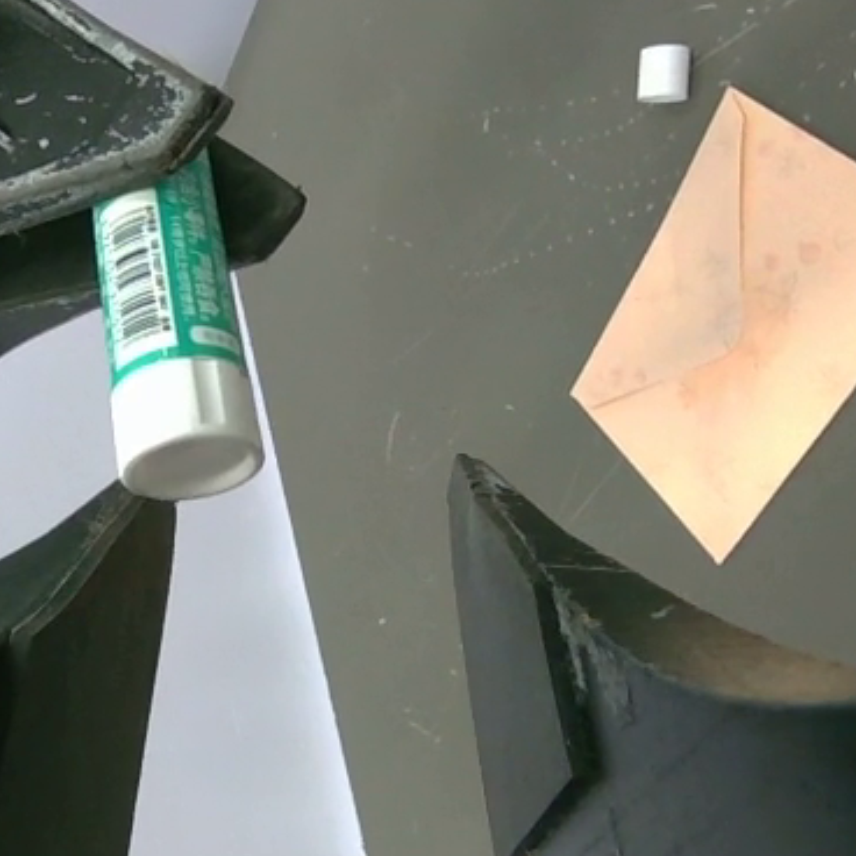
Input: Which one is physically bigger: the envelope, or the glue stick @ (184, 417)?
Options: the glue stick | the envelope
Output: the envelope
Input: how wide the glue stick @ (184, 417) is?
Output: 0.7 in
Input: Measure the straight-line distance from the glue stick @ (184, 417) to the small white cap @ (666, 61).
Options: 13.4 in | 7.9 in | 4.6 in
Output: 13.4 in
Input: I'd like to know which is nearer the camera: the glue stick @ (184, 417) or the small white cap @ (666, 61).
Options: the small white cap | the glue stick
Output: the glue stick
